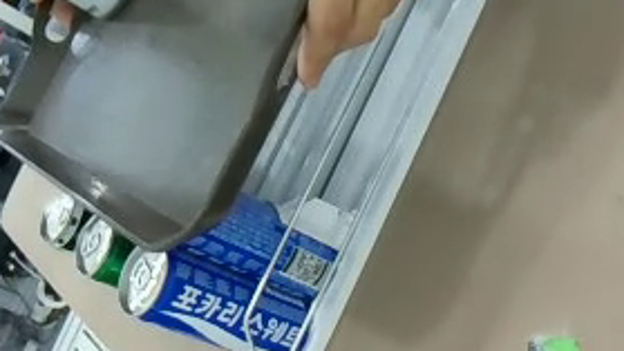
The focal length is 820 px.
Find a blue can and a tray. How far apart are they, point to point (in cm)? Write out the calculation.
Blue can: at (242, 244), depth: about 51.6 cm
Tray: at (148, 121), depth: about 53.9 cm
Offset across the image: about 10.5 cm
Depth offset = 53.9 - 51.6 = 2.3 cm
Total distance = sqrt(offset across the image^2 + depth offset^2) = sqrt(10.5^2 + 2.3^2) = 10.7 cm
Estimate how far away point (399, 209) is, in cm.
57.7
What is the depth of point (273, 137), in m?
0.701
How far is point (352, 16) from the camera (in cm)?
40.4
